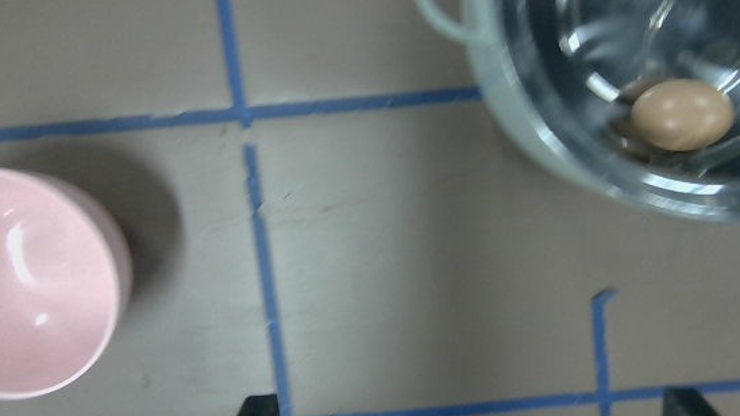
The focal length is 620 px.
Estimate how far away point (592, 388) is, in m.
0.487
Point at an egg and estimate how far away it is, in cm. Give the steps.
Position in the image: (682, 114)
Edges: (631, 114), (733, 114)
Size in the image = 733 - 631 = 102 px
Physical size ≈ 5.6 cm
Distance from the camera = focal length × physical size / size in the image = 620 × 5.6 / 102 = 34.0 cm
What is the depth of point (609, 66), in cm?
40.5
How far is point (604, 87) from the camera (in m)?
0.403
